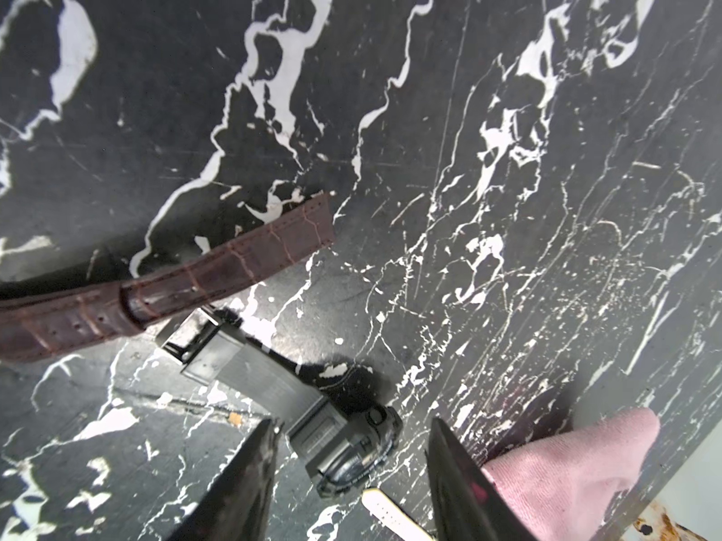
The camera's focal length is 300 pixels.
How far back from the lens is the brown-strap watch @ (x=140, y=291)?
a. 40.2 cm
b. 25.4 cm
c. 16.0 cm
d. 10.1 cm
d. 10.1 cm
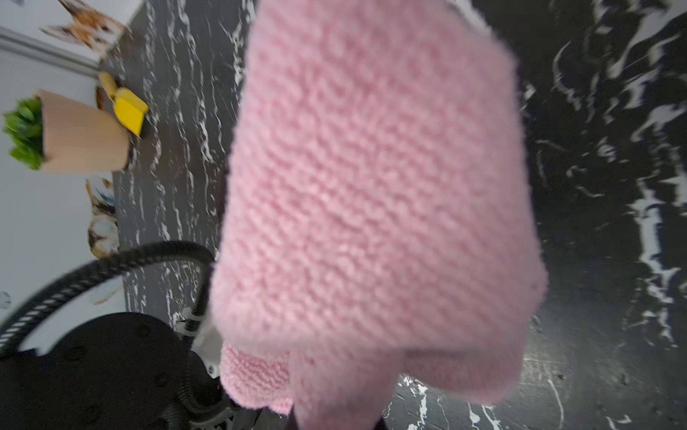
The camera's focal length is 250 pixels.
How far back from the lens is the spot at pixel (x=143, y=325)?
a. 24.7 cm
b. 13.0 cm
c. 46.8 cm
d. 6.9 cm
b. 13.0 cm
